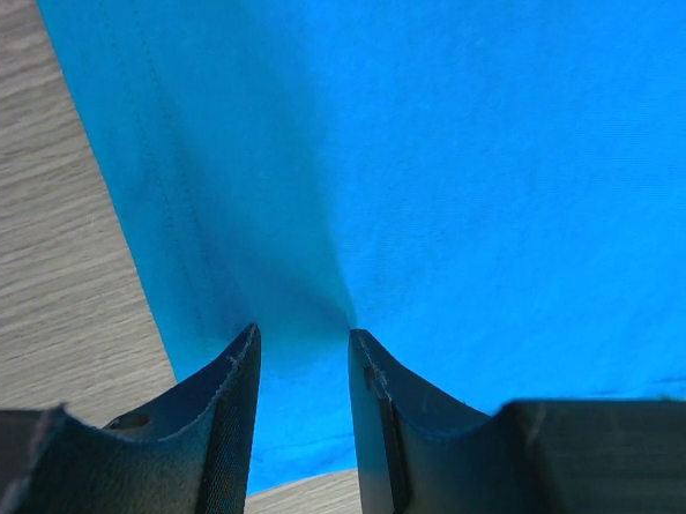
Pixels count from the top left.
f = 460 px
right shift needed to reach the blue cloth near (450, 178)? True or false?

True

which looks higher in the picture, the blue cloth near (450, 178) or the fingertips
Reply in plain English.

The blue cloth near (450, 178) is higher in the picture.

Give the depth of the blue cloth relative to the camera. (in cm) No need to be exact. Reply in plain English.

I'd say 14 cm.

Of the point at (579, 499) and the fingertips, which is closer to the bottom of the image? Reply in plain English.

The point at (579, 499) is closer to the bottom edge than the fingertips.

